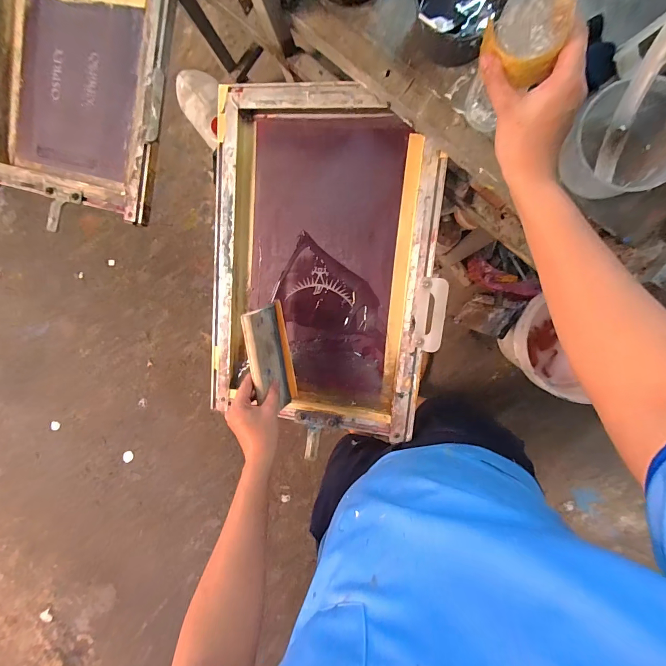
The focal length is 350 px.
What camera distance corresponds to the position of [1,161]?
2.266ft

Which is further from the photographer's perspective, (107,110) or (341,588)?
(107,110)

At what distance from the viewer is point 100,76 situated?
653mm

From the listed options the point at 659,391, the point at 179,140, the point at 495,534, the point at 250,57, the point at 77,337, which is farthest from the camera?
the point at 77,337

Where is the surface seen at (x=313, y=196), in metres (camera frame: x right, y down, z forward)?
(-0.035, -0.245, 0.634)

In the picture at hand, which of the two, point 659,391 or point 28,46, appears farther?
point 28,46

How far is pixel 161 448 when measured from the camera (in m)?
1.502

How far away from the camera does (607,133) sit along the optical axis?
0.408 m

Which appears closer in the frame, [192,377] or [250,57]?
[250,57]

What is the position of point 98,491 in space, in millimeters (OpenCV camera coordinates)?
(-997, 676, 1508)

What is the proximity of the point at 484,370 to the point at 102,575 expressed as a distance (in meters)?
1.794

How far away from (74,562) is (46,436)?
0.563 metres

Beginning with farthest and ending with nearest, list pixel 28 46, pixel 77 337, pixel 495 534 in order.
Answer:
pixel 77 337, pixel 28 46, pixel 495 534

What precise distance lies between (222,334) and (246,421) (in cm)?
22.1

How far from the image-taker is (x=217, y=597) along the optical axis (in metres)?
0.395

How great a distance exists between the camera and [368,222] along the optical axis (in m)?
0.622

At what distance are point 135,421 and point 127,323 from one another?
414mm

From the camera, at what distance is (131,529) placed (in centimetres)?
151.2

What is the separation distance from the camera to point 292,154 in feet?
2.052

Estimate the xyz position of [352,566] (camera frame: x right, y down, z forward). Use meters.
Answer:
(0.017, 0.203, 0.309)

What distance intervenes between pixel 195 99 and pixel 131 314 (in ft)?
2.848

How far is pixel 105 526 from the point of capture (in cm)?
151.8

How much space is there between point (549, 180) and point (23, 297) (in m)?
1.893
